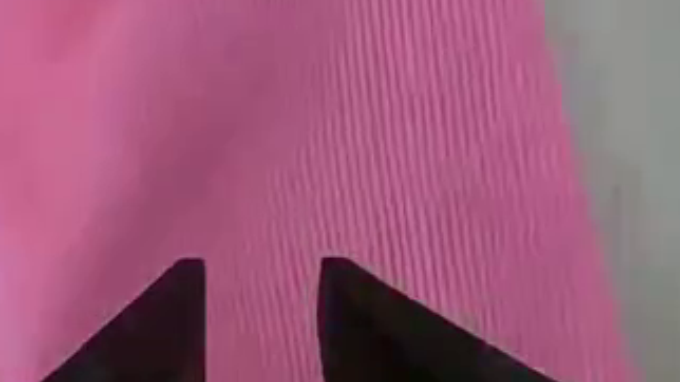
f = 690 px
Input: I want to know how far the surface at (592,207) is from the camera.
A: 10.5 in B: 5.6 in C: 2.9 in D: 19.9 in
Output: B
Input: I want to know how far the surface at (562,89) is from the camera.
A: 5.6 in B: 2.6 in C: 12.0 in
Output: A
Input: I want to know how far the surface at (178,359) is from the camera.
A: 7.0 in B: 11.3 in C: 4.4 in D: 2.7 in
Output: D
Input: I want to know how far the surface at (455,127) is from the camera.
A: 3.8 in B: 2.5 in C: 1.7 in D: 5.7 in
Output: D
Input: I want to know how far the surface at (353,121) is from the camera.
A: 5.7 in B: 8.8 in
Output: A
